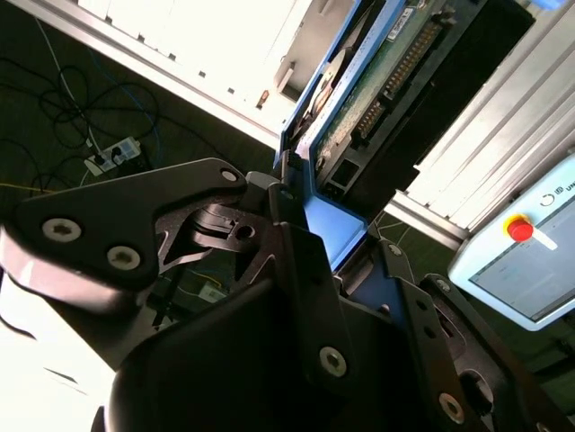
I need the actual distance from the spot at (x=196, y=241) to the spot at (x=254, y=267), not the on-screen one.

2.0cm.

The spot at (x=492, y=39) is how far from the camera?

10.6cm.

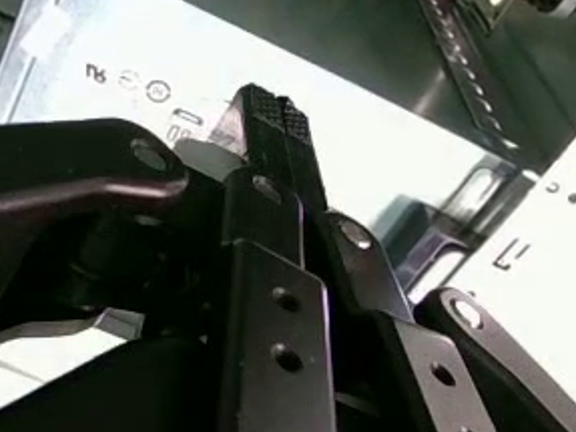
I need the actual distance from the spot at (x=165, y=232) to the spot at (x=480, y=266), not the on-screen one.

13.5cm.

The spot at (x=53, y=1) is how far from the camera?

19.4cm.

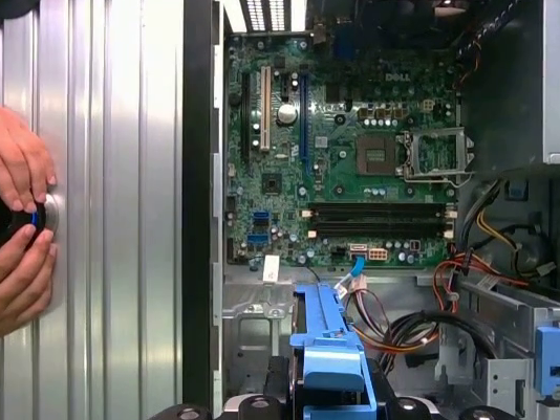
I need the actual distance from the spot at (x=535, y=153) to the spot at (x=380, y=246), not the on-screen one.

17.6cm.

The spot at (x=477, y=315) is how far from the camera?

37.9cm.

